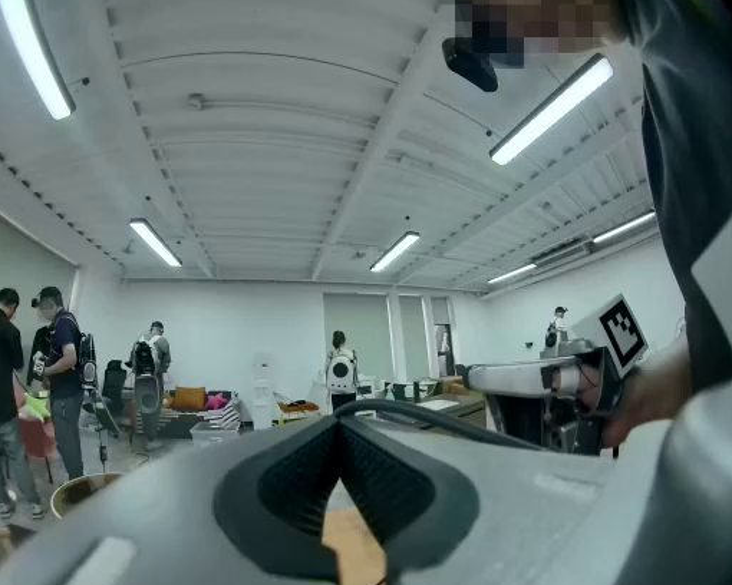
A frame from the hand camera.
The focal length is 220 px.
> Estimate depth: point (306, 132). Report lengths in feet. Tell me briefly.
In camera coordinates, point (306, 132) has a depth of 4.7ft.
> What distance separates point (292, 356) from the camera? Report lengths in feet. Tell me briefly.
Looking through the camera, point (292, 356) is about 11.7ft away.
> Which object lies further away from the lens, point (498, 314) or point (280, 111)? Tell me briefly.
Ranking point (498, 314) and point (280, 111) by depth, the farther comes out as point (498, 314).
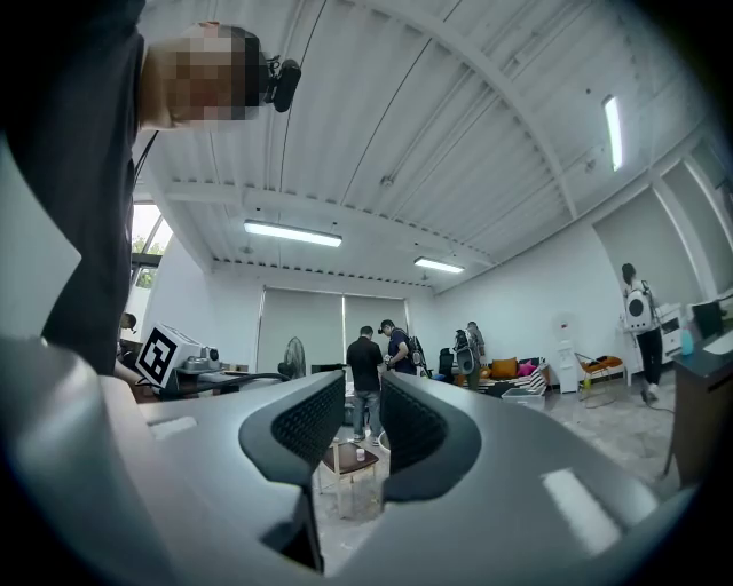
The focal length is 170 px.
> Estimate depth: point (399, 260). Report lengths in feet. Tell me briefly.
In camera coordinates, point (399, 260) has a depth of 10.9ft.
> What distance separates point (506, 315) from the camera? Report lengths in feet. Tell me briefly.
Looking through the camera, point (506, 315) is about 9.6ft away.
> Which object lies further away from the lens, point (434, 167) or point (281, 143)? Tell me briefly.
Ranking point (434, 167) and point (281, 143) by depth, the farther comes out as point (434, 167).
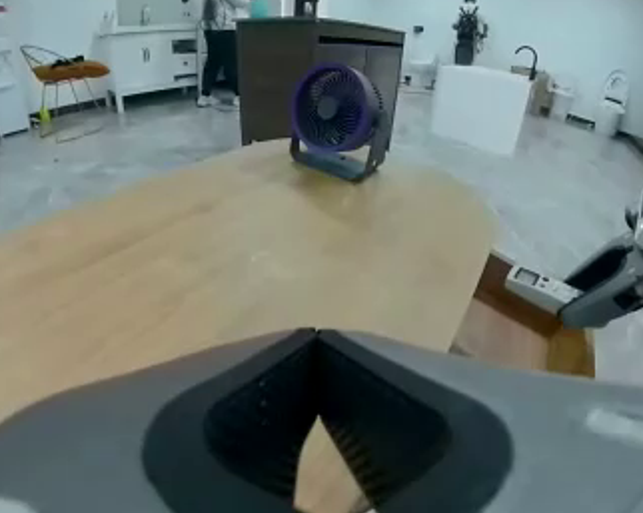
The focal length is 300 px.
> Estimate depth: point (570, 236). Report lengths in feet. Tell me briefly.
In camera coordinates, point (570, 236) has a depth of 3.9ft.
> What distance separates point (58, 74) from the camera? Report lengths in feet. Tell me briefly.
Looking through the camera, point (58, 74) is about 4.5ft away.
> Which object lies further away from the lens, point (522, 10) or point (482, 144)? Tell me briefly.
Ranking point (522, 10) and point (482, 144) by depth, the farther comes out as point (522, 10).
